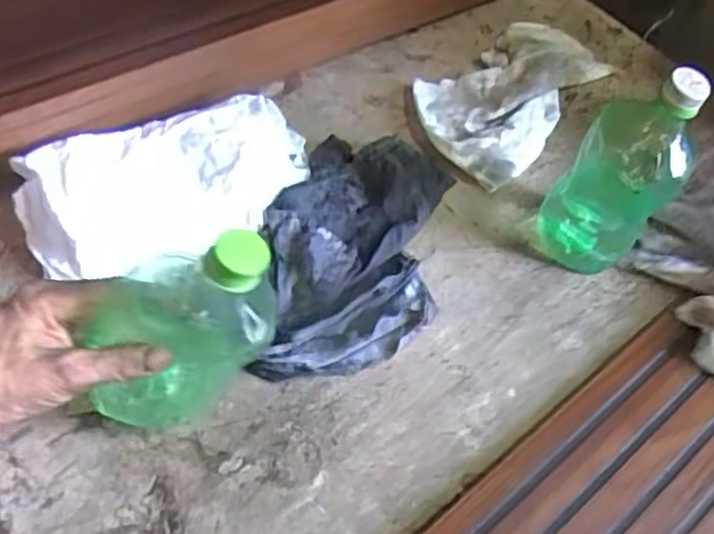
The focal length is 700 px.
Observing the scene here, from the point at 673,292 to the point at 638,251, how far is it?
0.052m

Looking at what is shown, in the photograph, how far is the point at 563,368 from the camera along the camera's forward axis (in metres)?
0.555

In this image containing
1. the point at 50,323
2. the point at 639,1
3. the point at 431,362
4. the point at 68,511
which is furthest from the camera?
the point at 639,1

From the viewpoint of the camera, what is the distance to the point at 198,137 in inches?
25.96

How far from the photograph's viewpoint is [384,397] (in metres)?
0.547

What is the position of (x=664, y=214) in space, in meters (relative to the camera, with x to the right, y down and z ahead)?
(0.283, -0.049, 0.613)

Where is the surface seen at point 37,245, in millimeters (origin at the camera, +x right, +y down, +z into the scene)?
(-249, -17, 605)

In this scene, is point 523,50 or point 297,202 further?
point 523,50

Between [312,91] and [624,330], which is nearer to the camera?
[624,330]

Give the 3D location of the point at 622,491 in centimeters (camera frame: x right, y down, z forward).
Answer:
(19.1, 16.2, 48.2)

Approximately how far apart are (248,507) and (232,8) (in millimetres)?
455

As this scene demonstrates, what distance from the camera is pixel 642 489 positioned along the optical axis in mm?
481

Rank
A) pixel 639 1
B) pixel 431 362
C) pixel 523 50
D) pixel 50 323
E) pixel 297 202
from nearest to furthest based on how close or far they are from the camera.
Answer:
pixel 50 323 < pixel 431 362 < pixel 297 202 < pixel 523 50 < pixel 639 1

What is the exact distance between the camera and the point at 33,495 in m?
0.517

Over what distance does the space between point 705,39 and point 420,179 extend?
1.118 meters

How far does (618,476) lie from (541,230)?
230mm

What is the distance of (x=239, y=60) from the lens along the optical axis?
69.5 cm

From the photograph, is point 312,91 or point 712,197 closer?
point 712,197

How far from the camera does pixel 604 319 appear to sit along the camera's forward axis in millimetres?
578

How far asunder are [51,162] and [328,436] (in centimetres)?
32.9

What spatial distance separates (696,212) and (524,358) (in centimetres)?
22.2

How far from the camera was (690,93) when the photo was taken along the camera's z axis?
1.488ft

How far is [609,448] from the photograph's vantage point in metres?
0.500
